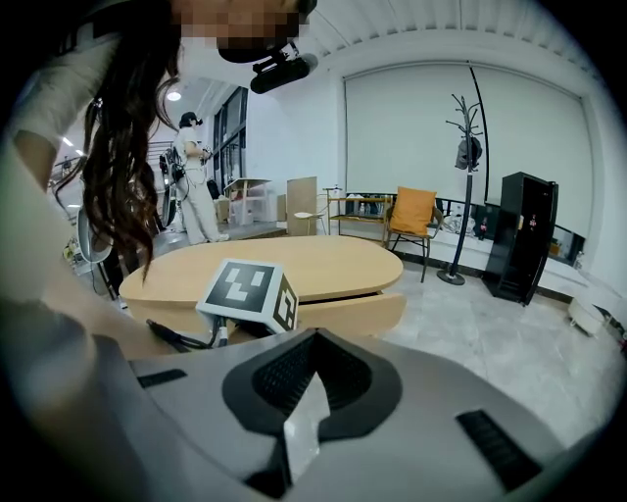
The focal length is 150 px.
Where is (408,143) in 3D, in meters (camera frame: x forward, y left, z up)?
(1.297, -1.025, 1.266)

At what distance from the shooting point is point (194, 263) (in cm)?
42.4

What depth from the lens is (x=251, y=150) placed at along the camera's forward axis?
102.64 inches

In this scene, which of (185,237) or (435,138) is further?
(185,237)

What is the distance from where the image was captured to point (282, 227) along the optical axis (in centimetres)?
252.4

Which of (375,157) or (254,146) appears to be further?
(254,146)

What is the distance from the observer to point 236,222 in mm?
2491

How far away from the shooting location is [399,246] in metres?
1.563

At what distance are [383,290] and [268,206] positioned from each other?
89.71 inches

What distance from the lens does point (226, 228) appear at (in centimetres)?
205.3

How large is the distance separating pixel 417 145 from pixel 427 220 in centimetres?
89.4

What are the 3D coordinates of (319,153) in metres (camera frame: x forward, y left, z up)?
(1.809, -0.030, 1.400)

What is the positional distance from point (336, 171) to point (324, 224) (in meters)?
0.717

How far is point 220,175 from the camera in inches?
170.35

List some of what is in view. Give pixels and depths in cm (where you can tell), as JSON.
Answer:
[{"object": "table", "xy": [293, 264], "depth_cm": 42.2}, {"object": "black cabinet", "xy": [525, 235]}, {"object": "orange chair", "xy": [412, 214], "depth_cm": 123.4}, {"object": "person", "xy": [195, 186]}, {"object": "coat stand", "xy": [468, 158]}]

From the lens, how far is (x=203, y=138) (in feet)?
13.727

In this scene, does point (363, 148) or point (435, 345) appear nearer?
point (435, 345)

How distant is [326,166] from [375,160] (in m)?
0.639
